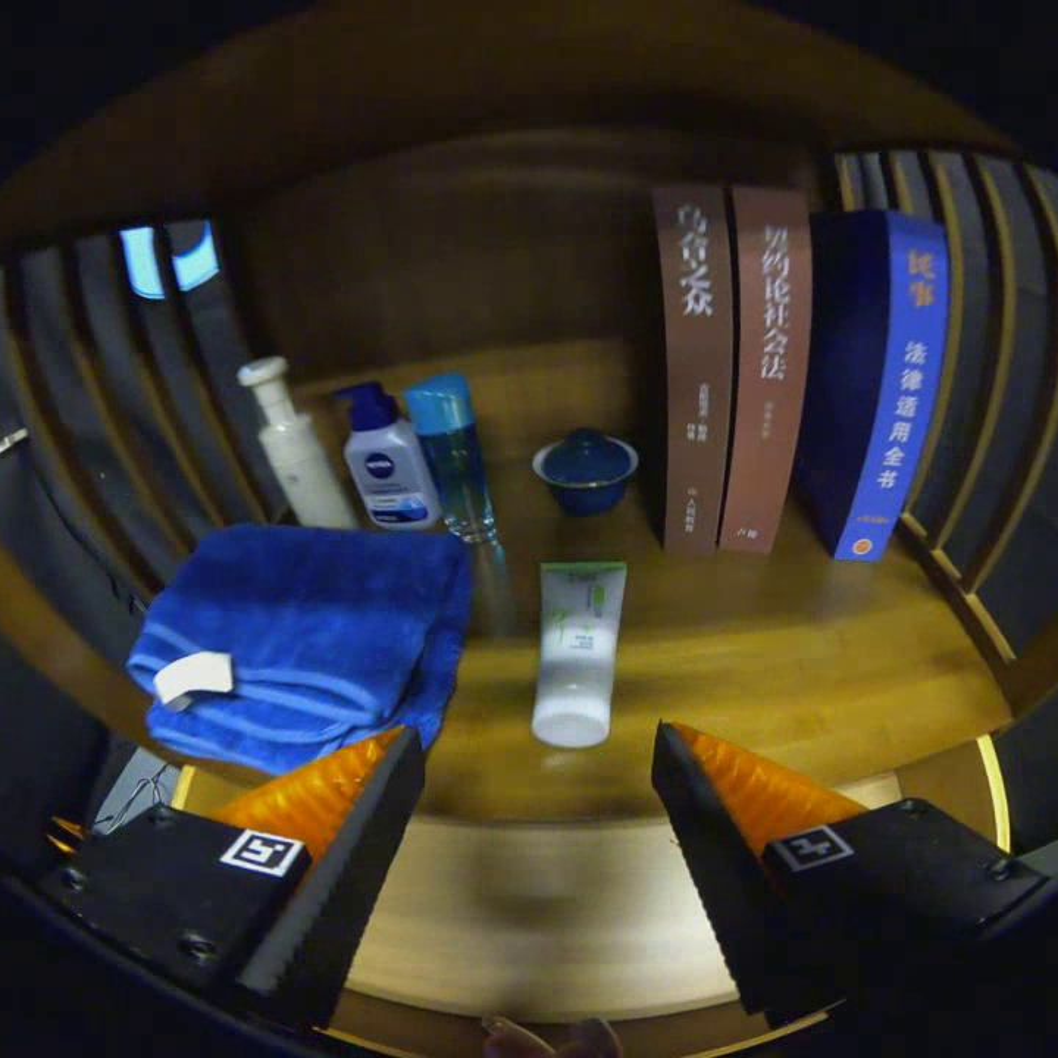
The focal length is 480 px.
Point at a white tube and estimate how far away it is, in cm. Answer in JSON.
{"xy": [579, 654], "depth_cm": 21.8}
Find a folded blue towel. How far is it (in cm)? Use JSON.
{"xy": [309, 641], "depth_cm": 20.3}
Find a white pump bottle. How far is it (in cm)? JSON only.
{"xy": [294, 448], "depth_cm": 29.6}
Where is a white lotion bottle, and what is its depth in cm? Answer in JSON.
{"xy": [390, 468], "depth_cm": 32.8}
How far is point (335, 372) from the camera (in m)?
0.383
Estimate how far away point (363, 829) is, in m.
0.081
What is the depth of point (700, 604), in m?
0.273
